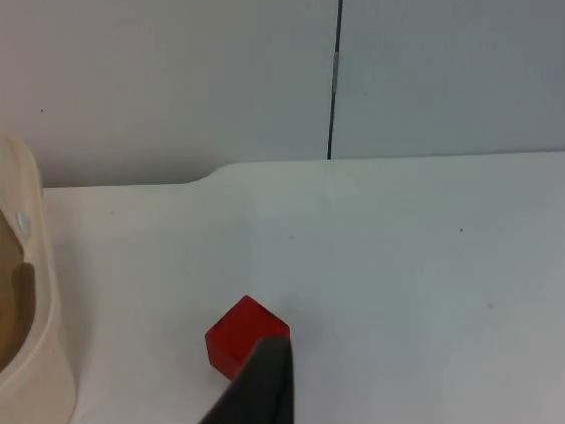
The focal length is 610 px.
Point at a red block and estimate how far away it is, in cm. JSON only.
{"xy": [248, 323], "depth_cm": 49.7}
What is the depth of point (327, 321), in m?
0.554
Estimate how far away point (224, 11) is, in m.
0.537
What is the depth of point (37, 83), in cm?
57.8
